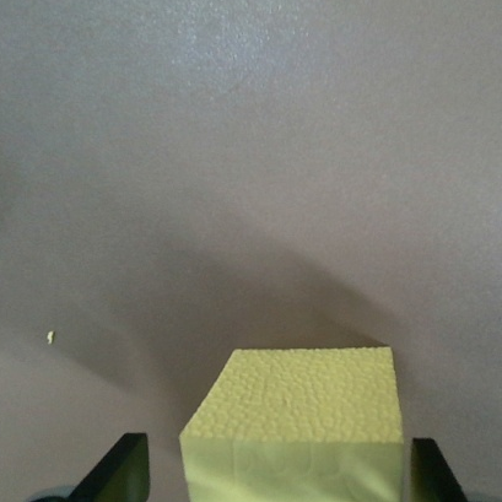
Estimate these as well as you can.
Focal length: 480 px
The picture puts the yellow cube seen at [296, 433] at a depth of 12.9 cm.
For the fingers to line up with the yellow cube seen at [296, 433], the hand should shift 0.7 cm to the right.
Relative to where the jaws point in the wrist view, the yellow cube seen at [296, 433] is 2.5 cm up.
